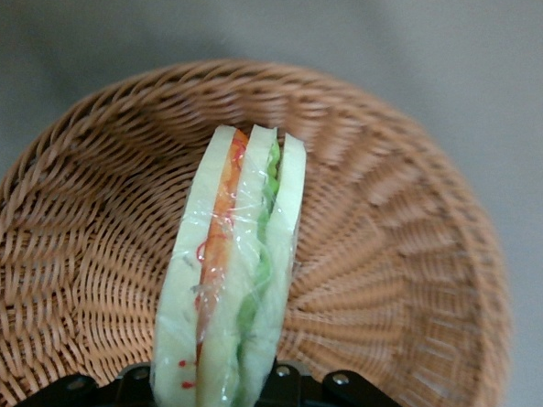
depth from camera for the spot at pixel (382, 375)
I need it in centimeters. No need to be exact. Tell me briefly. Answer: 23 centimetres from the camera.
What is the distance between the camera and the spot at pixel (507, 215)? I need it in centimeters. No need to be exact. Tell me briefly. Answer: 24 centimetres or so.
Can you estimate how far the spot at pixel (340, 22) is from the spot at pixel (66, 316)? I need it in centimeters. No need to be exact. Tell me briefly. Answer: Best guess: 26 centimetres.
What's the distance from my viewpoint to the spot at pixel (324, 272)? I need it in centimeters. No need to be exact. Tell me briefly. Answer: Its depth is about 23 centimetres.
